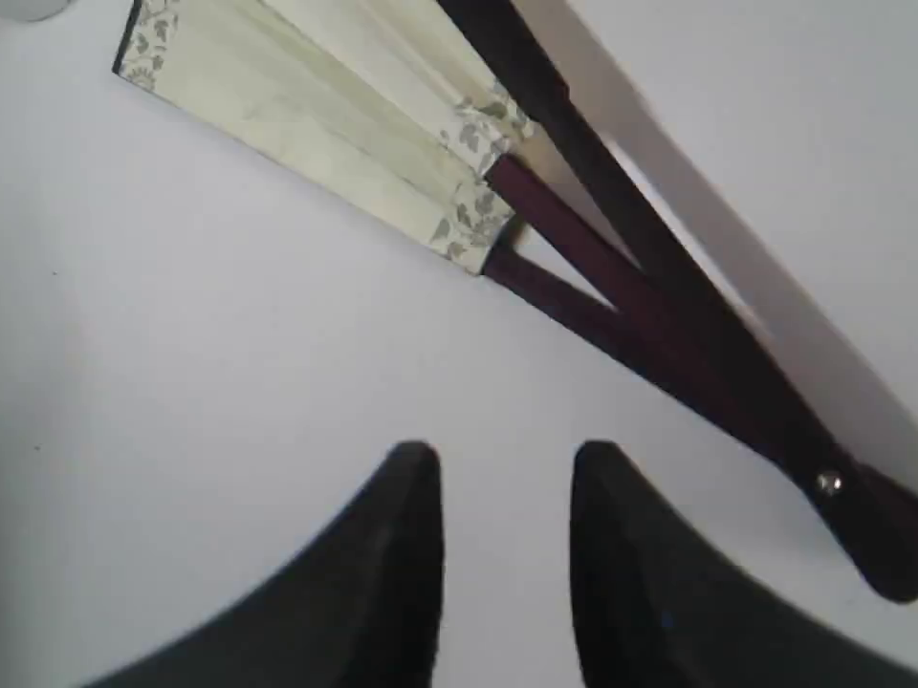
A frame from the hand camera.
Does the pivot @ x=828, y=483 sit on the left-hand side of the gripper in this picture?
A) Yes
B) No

B)

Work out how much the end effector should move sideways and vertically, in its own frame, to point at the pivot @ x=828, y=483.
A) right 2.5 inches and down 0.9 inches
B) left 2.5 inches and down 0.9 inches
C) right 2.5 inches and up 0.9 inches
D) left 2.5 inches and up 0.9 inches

A)

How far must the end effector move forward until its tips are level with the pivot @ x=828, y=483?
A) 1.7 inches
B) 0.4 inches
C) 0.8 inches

A)

